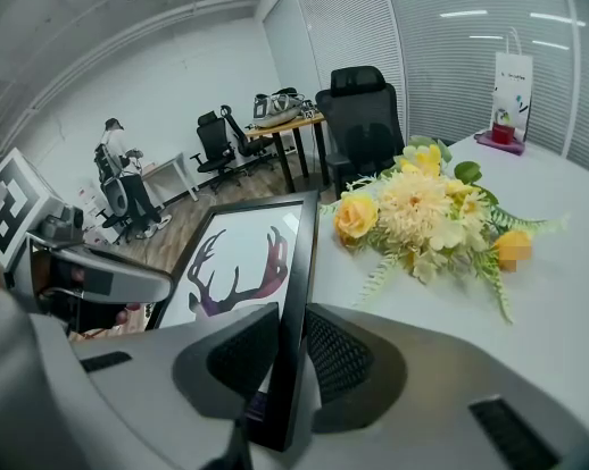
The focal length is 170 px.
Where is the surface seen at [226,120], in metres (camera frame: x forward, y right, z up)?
(2.159, -1.013, 1.695)

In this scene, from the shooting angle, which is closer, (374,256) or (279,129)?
(374,256)

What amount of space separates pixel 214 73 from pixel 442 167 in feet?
10.986

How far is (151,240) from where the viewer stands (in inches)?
80.34

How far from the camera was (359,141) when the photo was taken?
2.978 ft

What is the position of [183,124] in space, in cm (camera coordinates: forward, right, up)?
(219.7, -181.8, 178.8)

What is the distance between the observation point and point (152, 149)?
219.6 cm

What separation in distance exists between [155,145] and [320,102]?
113.92 inches

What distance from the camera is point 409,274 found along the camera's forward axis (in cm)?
13.6

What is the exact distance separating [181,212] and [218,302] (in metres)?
2.853

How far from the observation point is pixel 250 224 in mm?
160

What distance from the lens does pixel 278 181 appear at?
2.252 metres

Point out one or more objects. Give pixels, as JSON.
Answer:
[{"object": "small paper bag", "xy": [507, 102]}]

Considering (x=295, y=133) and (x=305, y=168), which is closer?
(x=295, y=133)

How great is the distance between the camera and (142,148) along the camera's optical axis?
6.924ft

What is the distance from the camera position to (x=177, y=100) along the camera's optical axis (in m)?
1.954

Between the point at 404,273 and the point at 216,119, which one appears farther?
the point at 216,119

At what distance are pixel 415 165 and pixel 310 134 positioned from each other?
2.598 metres
